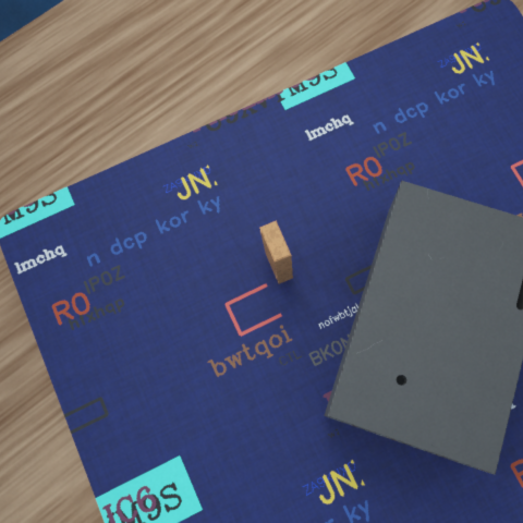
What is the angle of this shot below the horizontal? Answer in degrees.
75°.
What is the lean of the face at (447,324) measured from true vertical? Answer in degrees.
90°.
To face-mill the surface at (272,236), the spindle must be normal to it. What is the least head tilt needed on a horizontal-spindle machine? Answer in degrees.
89°.
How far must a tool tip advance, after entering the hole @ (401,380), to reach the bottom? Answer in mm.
9 millimetres.
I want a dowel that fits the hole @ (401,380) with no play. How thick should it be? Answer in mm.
6 millimetres.
